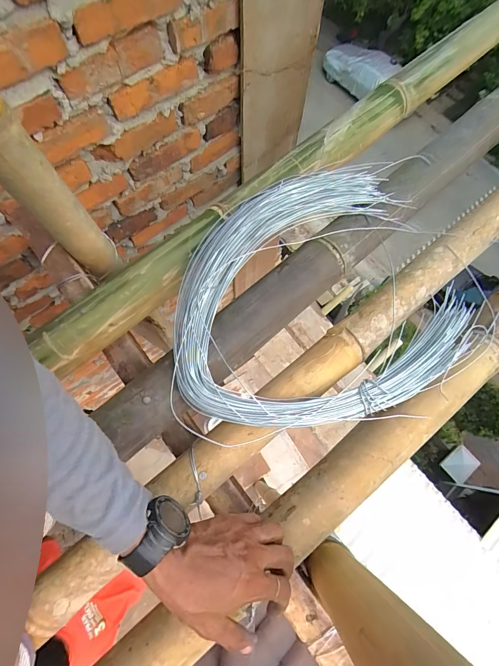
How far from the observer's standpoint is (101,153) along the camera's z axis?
2.514ft

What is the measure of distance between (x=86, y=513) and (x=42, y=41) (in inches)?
27.06

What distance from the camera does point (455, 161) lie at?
22.10 inches

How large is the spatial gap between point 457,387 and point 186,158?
819 millimetres

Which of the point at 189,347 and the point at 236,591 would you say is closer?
the point at 236,591

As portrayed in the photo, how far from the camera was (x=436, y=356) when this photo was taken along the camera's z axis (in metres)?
0.456

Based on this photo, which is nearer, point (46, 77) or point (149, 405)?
point (149, 405)

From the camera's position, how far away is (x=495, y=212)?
0.524m

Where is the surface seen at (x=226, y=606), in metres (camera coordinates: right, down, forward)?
(-0.020, 0.241, 0.303)

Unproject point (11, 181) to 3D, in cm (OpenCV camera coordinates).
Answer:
(-26.9, -17.0, 38.9)

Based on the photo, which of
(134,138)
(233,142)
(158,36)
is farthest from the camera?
(233,142)

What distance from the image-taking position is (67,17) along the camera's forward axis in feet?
1.715

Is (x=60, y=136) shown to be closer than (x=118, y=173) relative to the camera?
Yes

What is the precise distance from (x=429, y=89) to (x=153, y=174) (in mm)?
631

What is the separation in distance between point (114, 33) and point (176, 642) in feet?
2.882

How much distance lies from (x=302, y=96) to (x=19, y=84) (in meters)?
0.730

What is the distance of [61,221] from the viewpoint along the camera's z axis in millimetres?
463

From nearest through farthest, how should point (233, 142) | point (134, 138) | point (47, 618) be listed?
point (47, 618) → point (134, 138) → point (233, 142)

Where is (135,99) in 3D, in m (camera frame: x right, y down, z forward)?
(-0.230, -0.471, 0.694)

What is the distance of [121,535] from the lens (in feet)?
0.926

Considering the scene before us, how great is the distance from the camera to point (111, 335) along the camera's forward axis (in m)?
0.469

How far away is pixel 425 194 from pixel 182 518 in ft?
1.892

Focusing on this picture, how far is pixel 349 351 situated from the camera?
46.0 centimetres
